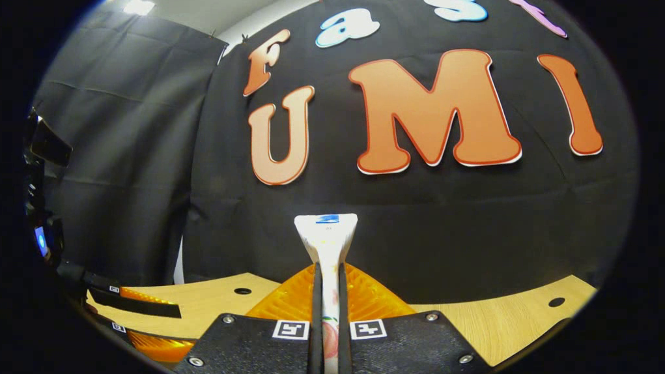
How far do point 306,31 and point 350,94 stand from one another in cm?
43.0

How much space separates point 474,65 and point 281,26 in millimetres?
823

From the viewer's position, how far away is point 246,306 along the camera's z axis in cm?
41.8

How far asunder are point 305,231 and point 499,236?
1.261ft

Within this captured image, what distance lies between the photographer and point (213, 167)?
71.2 centimetres

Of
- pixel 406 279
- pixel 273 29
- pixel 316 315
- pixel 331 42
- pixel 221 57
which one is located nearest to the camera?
pixel 316 315

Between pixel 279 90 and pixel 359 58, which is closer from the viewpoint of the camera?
pixel 359 58

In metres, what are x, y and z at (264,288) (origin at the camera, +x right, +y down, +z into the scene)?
(-0.201, 0.355, 0.541)

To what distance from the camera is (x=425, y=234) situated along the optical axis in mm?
386

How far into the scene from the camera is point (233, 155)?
70.7 cm

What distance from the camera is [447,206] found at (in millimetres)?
362

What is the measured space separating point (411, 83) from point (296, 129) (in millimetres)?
333

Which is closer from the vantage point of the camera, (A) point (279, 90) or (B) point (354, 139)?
(B) point (354, 139)

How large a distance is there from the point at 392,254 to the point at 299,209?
271 millimetres

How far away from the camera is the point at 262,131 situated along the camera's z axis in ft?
2.061

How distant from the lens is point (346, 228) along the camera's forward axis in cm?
16.2

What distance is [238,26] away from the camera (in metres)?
0.840

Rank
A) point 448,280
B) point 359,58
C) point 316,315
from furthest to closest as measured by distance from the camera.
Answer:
point 359,58 > point 448,280 > point 316,315

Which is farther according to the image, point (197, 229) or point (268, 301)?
point (197, 229)

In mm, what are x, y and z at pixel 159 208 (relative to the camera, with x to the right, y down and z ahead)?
(-649, 105, 586)

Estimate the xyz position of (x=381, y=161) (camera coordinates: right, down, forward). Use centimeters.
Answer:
(10.3, -5.9, 42.9)

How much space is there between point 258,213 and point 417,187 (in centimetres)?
47.9

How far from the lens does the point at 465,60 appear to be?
30.5cm
